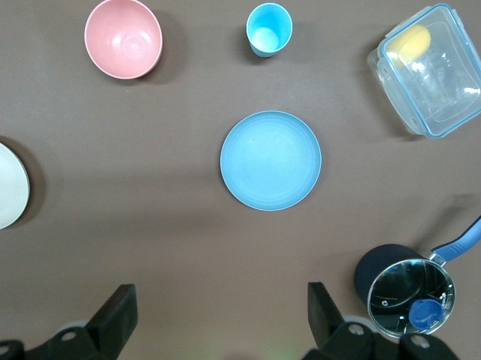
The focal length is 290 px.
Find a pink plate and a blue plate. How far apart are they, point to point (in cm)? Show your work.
Pink plate: pixel (122, 30), depth ≈ 53.7 cm
Blue plate: pixel (271, 159), depth ≈ 58.9 cm
Gap across the image ≈ 36.9 cm
Depth gap = 58.9 - 53.7 = 5.2 cm
Straight-line distance = √(gap across the image² + depth gap²) = √(36.9² + 5.2²) = 37.3 cm
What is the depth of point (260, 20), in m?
0.52
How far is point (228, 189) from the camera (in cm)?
60.4
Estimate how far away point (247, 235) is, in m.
0.62
